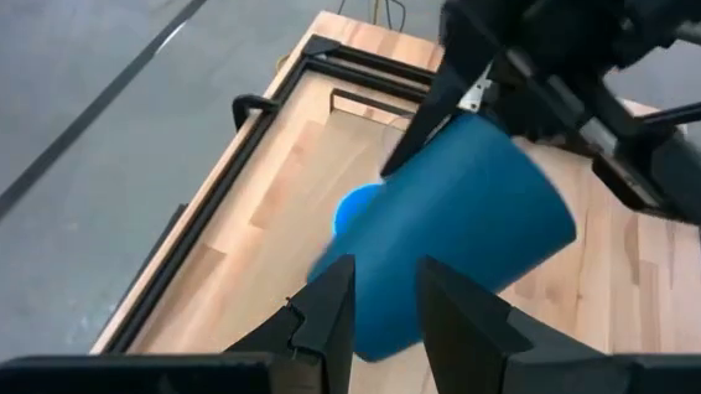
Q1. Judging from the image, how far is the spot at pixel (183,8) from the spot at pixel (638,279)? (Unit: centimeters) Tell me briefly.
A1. Roughly 229.7 centimetres in a straight line.

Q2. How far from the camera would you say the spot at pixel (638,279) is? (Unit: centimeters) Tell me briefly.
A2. I'd estimate 58.5 centimetres.

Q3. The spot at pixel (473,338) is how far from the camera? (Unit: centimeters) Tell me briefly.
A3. Roughly 6.8 centimetres from the viewpoint.

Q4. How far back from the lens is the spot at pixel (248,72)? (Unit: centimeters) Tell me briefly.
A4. The spot at pixel (248,72) sits about 189.4 centimetres away.

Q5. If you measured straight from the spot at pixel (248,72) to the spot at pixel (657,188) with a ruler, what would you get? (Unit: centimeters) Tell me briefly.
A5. Best guess: 192.6 centimetres.

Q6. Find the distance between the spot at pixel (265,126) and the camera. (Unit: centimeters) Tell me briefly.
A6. Close to 67.8 centimetres.

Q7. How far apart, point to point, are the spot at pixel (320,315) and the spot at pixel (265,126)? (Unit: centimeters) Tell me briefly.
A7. I get 63.8 centimetres.

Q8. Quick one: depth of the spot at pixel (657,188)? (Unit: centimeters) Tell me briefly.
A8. About 16.1 centimetres from the camera.

